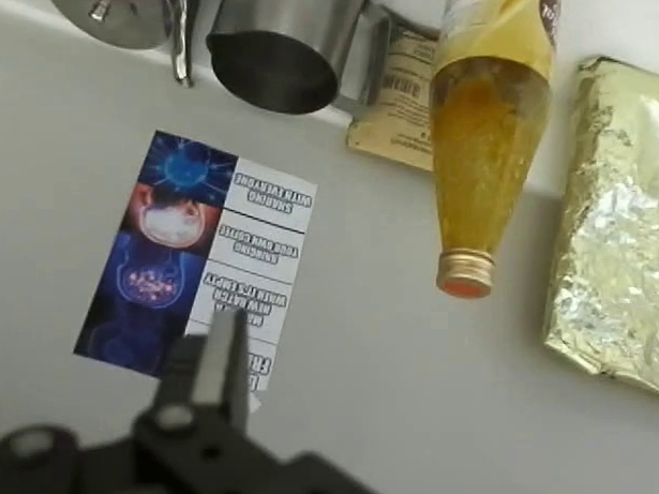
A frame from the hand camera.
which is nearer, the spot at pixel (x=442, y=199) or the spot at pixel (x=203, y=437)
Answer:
The spot at pixel (x=203, y=437).
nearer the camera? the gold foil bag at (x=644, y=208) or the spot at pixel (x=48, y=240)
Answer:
The spot at pixel (x=48, y=240).
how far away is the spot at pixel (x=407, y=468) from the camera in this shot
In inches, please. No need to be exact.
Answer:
22 inches.
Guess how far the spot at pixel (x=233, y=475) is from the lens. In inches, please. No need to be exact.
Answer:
4 inches.
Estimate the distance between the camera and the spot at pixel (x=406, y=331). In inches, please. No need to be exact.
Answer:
23 inches.
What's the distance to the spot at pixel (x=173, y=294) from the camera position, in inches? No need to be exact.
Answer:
21 inches.
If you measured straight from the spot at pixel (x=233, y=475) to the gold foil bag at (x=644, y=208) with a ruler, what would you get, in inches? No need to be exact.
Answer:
23 inches.
